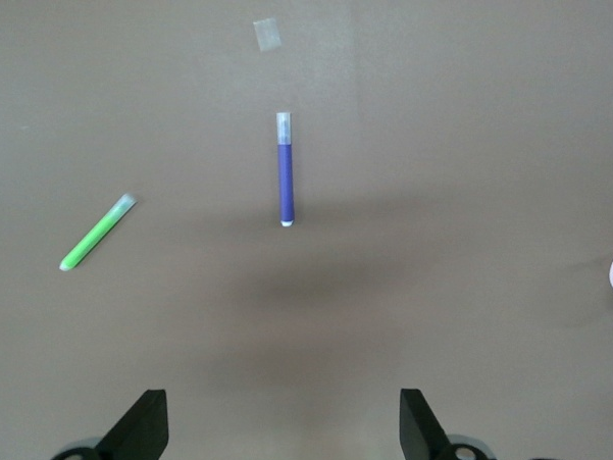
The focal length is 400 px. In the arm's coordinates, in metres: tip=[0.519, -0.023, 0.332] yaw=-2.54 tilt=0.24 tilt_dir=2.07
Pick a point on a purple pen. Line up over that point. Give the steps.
Purple pen: at (284, 143)
Where the gripper would land: (306, 210)
Offset right in the picture ≈ -0.024 m
Offset up in the picture ≈ 0.080 m
Picture right, in the arm's axes = (cos(yaw), sin(yaw)) = (cos(-2.54), sin(-2.54)) = (-0.824, -0.566)
Picture up, in the arm's axes = (-sin(yaw), cos(yaw)) = (0.566, -0.824)
Move = offset right * picture right + offset up * picture up = -0.024 * (-0.824, -0.566) + 0.080 * (0.566, -0.824) = (0.065, -0.052) m
Goal = tip + move = (0.519, -0.023) + (0.065, -0.052) = (0.584, -0.075) m
Distance to move = sqrt(0.065^2 + (-0.052)^2) = 0.083 m
Lined up before the move (within 0.02 m)? 0.083 >= 0.02, so no
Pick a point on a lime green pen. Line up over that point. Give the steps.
Lime green pen: at (125, 203)
Where the gripper would land: (306, 210)
Offset right in the picture ≈ -0.221 m
Offset up in the picture ≈ 0.014 m
Picture right, in the arm's axes = (cos(yaw), sin(yaw)) = (cos(-2.54), sin(-2.54)) = (-0.824, -0.566)
Picture up, in the arm's axes = (-sin(yaw), cos(yaw)) = (0.566, -0.824)
Move = offset right * picture right + offset up * picture up = -0.221 * (-0.824, -0.566) + 0.014 * (0.566, -0.824) = (0.190, 0.114) m
Goal = tip + move = (0.519, -0.023) + (0.190, 0.114) = (0.709, 0.091) m
Distance to move = sqrt(0.190^2 + 0.114^2) = 0.222 m
Lined up before the move (within 0.02 m)? 0.222 >= 0.02, so no
